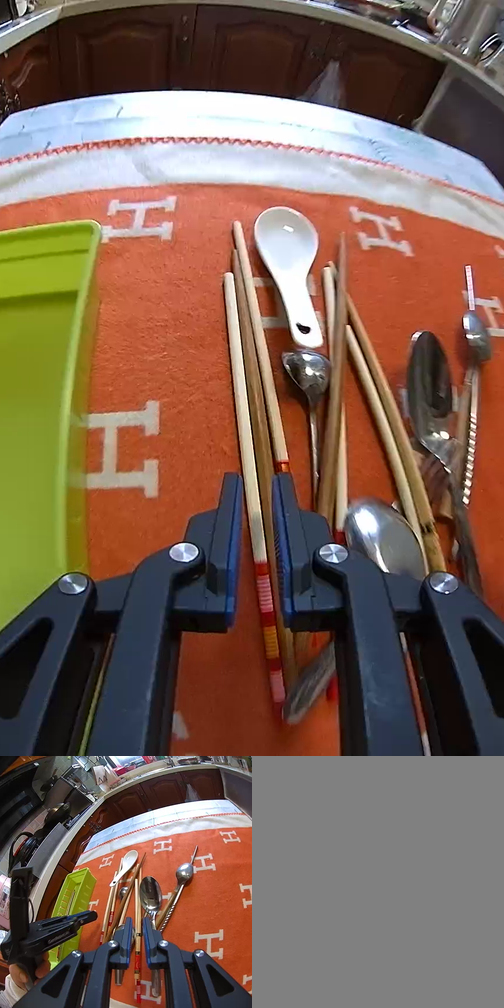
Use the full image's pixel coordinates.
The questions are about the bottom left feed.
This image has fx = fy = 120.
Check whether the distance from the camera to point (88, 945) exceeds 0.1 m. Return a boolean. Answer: true
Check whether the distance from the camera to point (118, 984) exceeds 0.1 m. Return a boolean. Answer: true
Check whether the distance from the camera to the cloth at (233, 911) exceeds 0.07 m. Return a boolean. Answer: true
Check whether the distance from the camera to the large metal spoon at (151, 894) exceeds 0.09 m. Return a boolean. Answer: true
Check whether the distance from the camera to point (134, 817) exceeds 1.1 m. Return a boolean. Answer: false
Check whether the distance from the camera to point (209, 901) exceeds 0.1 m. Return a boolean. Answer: true
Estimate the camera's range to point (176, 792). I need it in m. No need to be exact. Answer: 0.74 m
